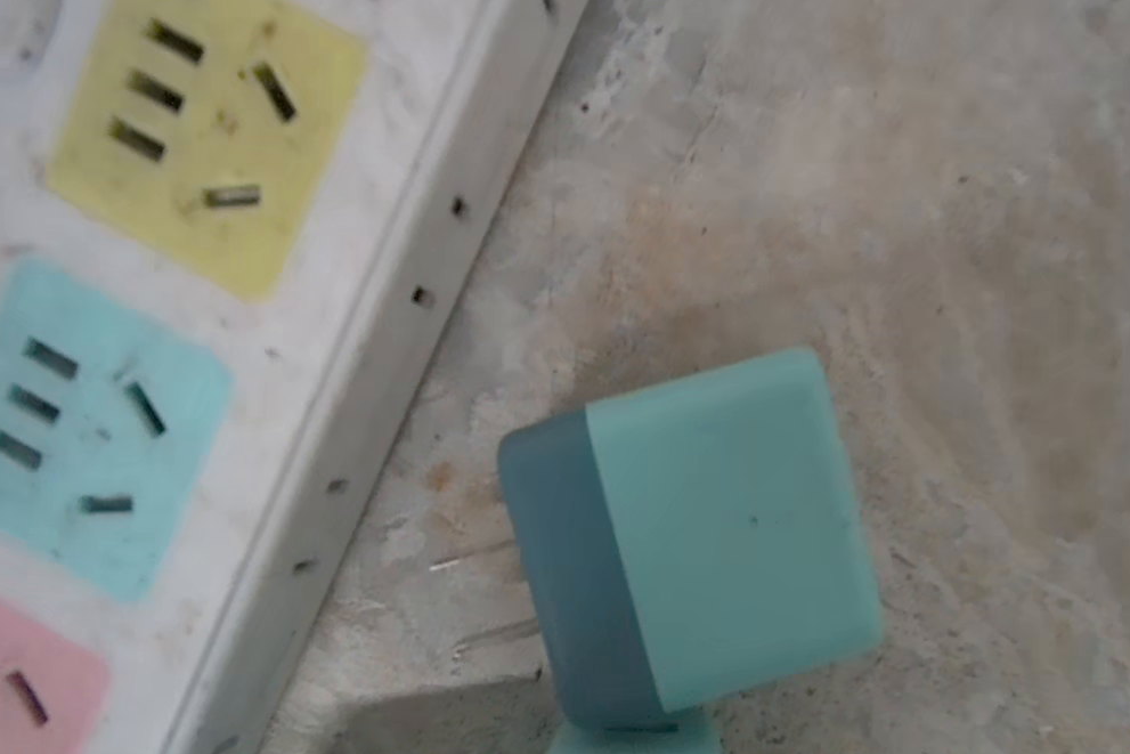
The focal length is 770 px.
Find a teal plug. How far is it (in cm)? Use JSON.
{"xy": [680, 500], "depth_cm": 10.3}
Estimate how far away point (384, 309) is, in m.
0.10
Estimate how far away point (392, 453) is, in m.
0.13
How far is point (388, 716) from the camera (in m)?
0.14
